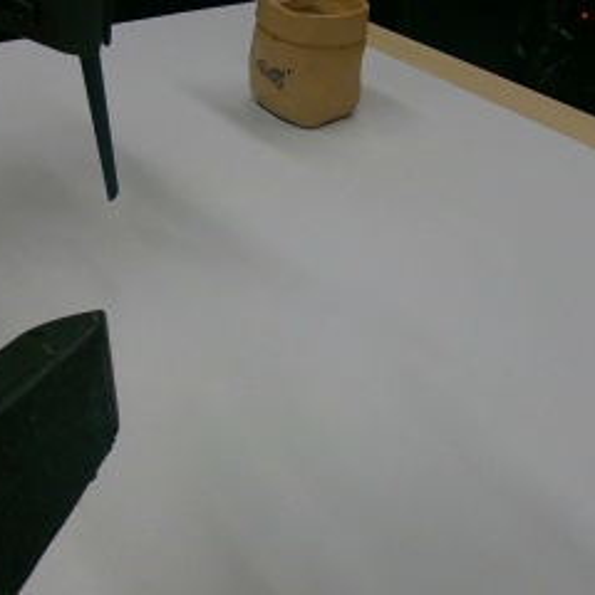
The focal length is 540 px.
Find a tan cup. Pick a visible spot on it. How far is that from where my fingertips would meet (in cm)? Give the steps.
Where the fingertips would meet: at (371, 328), depth ≈ 11.2 cm
Tan cup: at (308, 33), depth ≈ 33.6 cm
Forward = object depth − fingertip depth = 33.6 − 11.2 = 22.4 cm
Right of the fingertips ≈ -2.1 cm
Down from the fingertips ≈ -17.1 cm
Total distance = √(forward² + right² + down²) = √(22.4² + (-2.1)² + (-17.1)²) = 28.3 cm
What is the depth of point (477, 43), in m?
1.656
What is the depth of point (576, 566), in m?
0.175
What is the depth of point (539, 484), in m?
0.195
